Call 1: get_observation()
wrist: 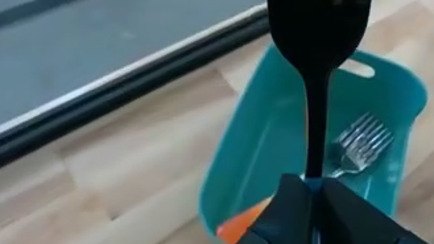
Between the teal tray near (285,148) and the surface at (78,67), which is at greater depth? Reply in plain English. Between the surface at (78,67) and the teal tray near (285,148), the one that lies farther from the camera is the surface at (78,67).
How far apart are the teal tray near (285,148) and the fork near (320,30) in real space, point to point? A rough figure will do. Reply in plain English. Straight-line distance, the teal tray near (285,148) to the fork near (320,30): 30 cm.
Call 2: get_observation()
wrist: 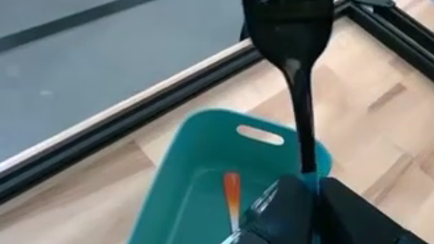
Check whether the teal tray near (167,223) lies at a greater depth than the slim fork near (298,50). Yes.
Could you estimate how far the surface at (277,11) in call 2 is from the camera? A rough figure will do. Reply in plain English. The distance between the lens and the surface at (277,11) in call 2 is 10 cm.
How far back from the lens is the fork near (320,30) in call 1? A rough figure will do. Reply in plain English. The camera sees the fork near (320,30) in call 1 at a depth of 11 cm.
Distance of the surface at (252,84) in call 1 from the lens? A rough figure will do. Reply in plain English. The surface at (252,84) in call 1 sits 35 cm from the camera.
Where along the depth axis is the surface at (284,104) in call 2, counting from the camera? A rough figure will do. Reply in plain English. The scene depth at the surface at (284,104) in call 2 is 53 cm.
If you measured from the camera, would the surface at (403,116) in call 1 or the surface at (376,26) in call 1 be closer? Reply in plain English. Looking at the surface at (403,116) in call 1 and the surface at (376,26) in call 1, what sits nearer the lens is the surface at (403,116) in call 1.
